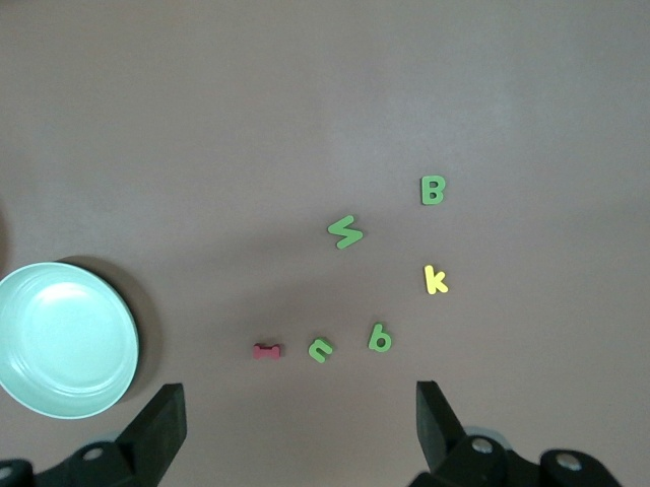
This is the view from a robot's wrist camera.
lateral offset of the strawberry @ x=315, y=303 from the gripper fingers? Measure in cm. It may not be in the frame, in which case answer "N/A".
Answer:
N/A
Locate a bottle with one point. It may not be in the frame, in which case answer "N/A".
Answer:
N/A
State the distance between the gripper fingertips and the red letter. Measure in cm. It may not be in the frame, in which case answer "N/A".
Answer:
Distance from the claw tips to the red letter is estimated at 31.9 centimetres.
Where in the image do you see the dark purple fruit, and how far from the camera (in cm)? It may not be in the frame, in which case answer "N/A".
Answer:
N/A
